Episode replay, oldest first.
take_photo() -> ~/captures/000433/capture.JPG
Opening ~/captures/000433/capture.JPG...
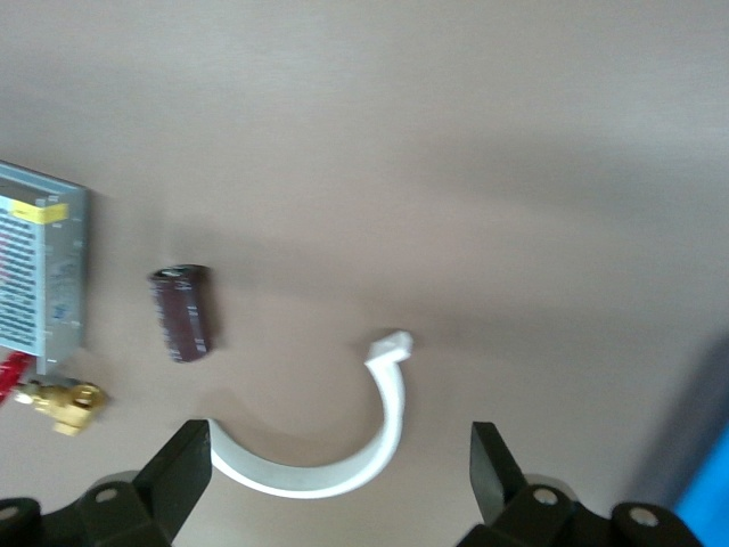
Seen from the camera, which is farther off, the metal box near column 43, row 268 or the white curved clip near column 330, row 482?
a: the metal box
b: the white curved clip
b
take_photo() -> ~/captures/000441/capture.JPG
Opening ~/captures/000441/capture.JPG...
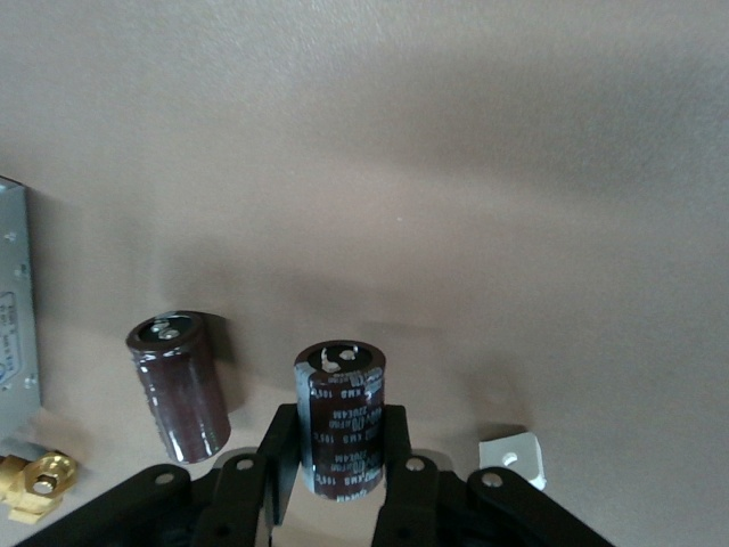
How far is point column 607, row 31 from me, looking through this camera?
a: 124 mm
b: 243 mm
a
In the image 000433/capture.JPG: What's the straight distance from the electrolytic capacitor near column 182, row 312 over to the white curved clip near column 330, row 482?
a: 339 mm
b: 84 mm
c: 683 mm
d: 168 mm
d
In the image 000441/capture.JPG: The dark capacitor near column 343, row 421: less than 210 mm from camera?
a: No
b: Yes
b
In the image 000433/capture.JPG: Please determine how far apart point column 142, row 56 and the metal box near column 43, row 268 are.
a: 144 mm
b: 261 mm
a
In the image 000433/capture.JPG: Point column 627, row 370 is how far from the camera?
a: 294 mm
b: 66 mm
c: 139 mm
a
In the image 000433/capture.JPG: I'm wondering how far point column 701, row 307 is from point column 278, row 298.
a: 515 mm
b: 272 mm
b
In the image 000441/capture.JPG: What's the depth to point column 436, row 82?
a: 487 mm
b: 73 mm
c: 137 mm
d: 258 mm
c
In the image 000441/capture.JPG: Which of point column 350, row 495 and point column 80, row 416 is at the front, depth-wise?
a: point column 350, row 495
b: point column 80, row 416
a
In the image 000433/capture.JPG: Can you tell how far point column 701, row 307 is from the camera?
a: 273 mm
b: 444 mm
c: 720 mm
a
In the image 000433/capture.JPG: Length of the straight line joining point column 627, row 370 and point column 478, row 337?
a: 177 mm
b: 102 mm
b
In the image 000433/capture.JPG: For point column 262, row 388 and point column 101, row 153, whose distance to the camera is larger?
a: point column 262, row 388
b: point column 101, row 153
a
